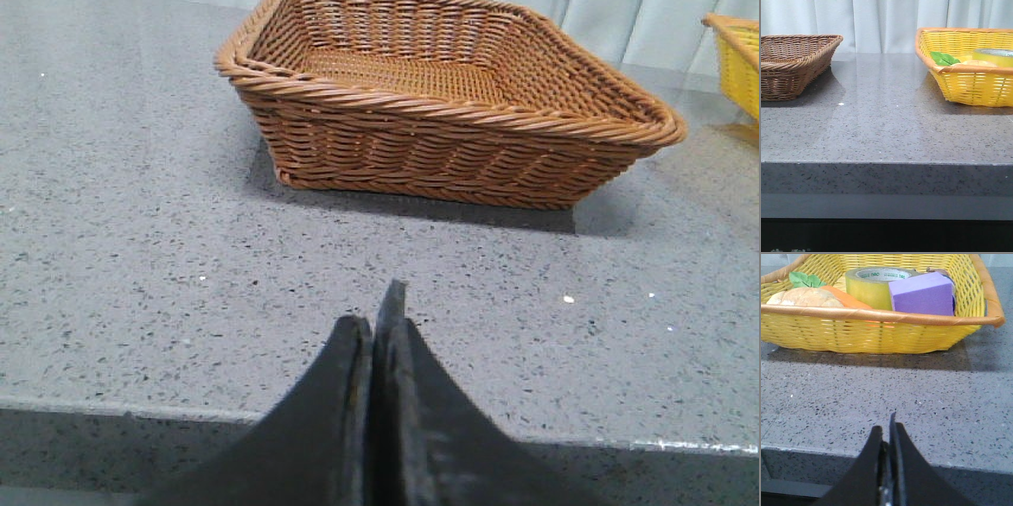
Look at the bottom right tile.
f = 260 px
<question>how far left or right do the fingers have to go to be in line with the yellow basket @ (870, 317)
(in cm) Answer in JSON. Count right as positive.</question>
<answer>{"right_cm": -1.6}</answer>
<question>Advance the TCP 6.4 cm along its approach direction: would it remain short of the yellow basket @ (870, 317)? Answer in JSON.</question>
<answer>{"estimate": true}</answer>
